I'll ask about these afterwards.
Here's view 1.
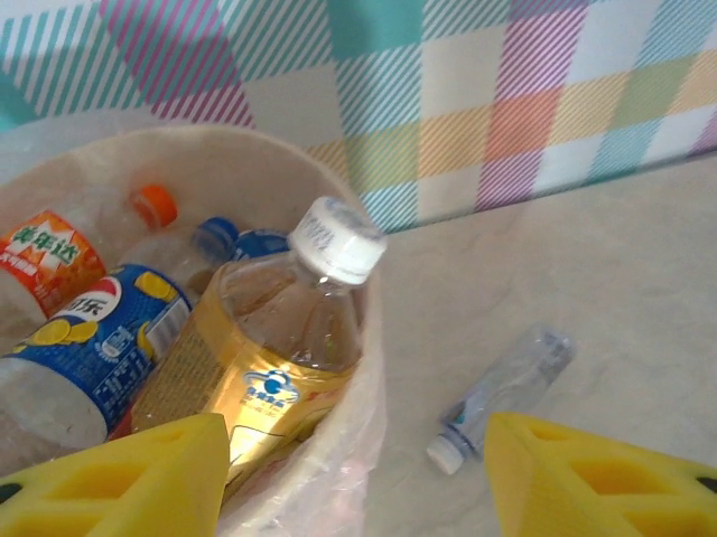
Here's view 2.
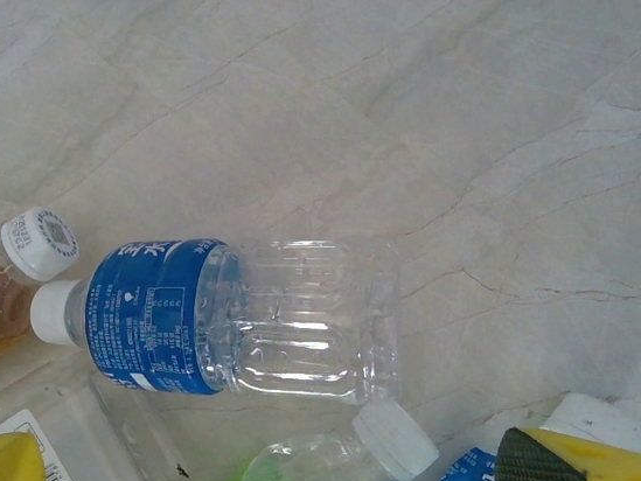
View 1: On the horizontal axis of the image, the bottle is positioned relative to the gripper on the right.
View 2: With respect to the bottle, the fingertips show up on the right side of the frame.
